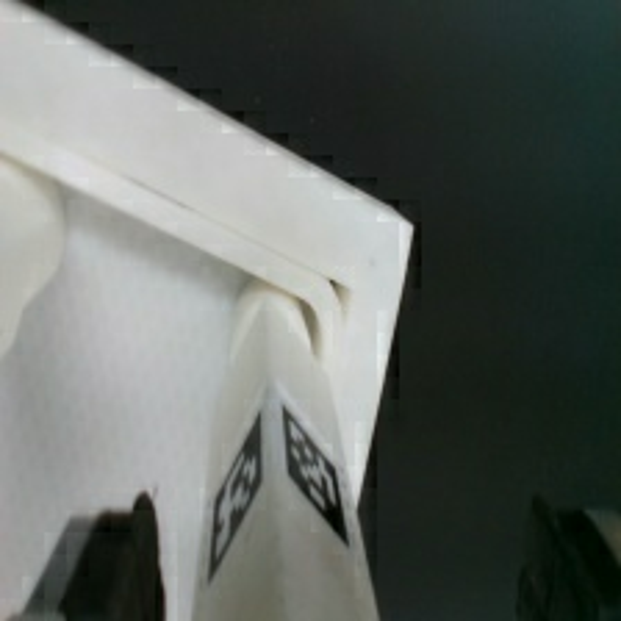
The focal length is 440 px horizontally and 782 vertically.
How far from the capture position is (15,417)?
190mm

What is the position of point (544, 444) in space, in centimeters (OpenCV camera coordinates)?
(12.2, 4.2, 23.4)

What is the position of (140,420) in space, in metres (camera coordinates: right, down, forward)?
(-0.079, 0.029, 0.198)

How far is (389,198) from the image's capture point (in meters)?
0.201

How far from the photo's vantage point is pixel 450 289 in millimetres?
213

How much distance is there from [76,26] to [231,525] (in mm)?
140

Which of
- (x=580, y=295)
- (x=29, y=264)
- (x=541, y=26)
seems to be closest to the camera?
(x=29, y=264)

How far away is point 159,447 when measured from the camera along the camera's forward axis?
202mm

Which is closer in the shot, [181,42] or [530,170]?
[181,42]

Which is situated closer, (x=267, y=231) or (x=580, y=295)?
(x=267, y=231)

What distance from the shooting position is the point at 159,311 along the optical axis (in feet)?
0.631

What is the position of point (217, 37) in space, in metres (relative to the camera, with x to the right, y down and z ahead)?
(-0.040, -0.062, 0.181)

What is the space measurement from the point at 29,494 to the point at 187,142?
0.120 m

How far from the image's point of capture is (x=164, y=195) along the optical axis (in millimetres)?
159

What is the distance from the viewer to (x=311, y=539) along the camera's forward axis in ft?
0.313

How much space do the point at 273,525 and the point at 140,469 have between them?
134 millimetres

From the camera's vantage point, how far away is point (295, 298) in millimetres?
178

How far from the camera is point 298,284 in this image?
0.567 ft

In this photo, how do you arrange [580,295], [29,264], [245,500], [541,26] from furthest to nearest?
[580,295]
[541,26]
[29,264]
[245,500]

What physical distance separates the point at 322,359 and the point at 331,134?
57 mm

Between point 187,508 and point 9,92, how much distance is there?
4.72 inches

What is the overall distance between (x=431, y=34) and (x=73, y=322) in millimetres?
170
